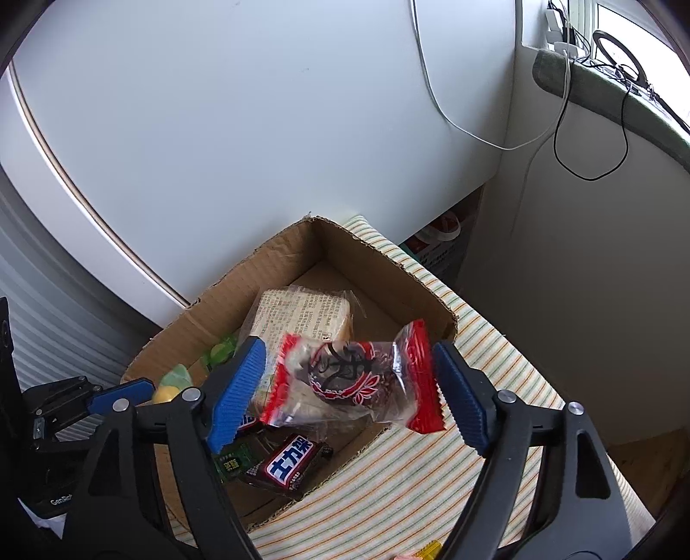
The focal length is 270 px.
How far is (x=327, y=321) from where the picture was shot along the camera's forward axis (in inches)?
7.35

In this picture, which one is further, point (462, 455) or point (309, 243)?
point (309, 243)

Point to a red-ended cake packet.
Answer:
[354,379]

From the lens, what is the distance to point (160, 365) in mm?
192

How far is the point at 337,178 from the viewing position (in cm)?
26.8

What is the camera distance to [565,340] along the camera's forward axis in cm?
50.8

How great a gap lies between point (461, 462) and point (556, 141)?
1.633 ft

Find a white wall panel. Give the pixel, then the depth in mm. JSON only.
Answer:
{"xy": [259, 129], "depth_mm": 184}

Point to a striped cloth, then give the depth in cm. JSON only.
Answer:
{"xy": [414, 487], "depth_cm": 14.7}

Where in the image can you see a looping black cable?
(591, 179)

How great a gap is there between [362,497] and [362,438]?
0.207 feet

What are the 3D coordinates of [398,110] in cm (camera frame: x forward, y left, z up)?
(24.9, -5.7, 18.0)

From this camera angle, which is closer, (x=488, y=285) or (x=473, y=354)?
(x=473, y=354)

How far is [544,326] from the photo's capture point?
0.565 metres

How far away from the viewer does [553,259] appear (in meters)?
0.456

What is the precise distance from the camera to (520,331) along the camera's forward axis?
2.202 feet

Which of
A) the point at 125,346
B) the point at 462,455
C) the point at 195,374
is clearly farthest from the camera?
the point at 125,346

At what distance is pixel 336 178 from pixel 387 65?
13.6 cm

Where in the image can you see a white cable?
(464,131)

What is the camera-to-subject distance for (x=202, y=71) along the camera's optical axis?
123 millimetres

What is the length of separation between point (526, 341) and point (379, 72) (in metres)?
0.805

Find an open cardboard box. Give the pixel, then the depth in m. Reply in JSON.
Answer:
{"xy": [380, 263], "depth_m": 0.200}

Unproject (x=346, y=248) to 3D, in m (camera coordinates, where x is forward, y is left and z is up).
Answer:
(0.226, 0.001, 0.021)
